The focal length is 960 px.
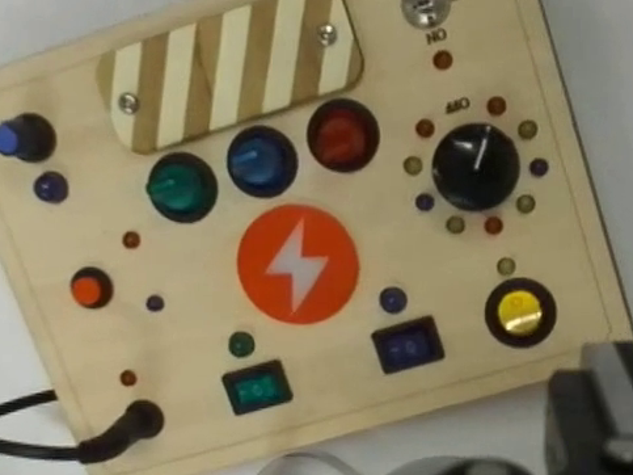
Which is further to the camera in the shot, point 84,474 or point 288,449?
point 84,474

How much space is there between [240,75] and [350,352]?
9.5cm

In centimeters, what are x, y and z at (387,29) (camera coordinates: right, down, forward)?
(2.2, -6.3, 29.8)

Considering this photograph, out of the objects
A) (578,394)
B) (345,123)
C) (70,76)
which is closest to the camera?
(578,394)

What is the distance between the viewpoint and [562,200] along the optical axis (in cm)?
29.4

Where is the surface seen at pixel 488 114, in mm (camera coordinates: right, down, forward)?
(53, -38, 294)

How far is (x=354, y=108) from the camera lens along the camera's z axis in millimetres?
303

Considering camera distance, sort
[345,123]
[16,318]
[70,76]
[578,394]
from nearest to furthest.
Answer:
[578,394]
[345,123]
[70,76]
[16,318]

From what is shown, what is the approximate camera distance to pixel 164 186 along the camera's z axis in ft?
1.01

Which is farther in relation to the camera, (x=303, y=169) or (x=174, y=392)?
(x=174, y=392)

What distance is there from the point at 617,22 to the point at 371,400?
0.15 m

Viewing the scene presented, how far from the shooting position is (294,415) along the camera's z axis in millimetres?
327

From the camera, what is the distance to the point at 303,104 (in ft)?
1.01

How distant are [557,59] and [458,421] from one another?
0.442ft

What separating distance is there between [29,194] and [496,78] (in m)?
0.16

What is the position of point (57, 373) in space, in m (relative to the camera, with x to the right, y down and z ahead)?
(-0.089, 0.047, 0.345)

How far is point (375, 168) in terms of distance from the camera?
0.31 meters

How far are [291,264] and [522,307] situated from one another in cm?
7.6

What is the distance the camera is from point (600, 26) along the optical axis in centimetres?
31.0

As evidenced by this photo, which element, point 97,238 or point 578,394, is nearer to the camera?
point 578,394

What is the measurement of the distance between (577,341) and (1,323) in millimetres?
214

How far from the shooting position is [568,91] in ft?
1.04

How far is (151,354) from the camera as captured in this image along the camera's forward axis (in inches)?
13.20
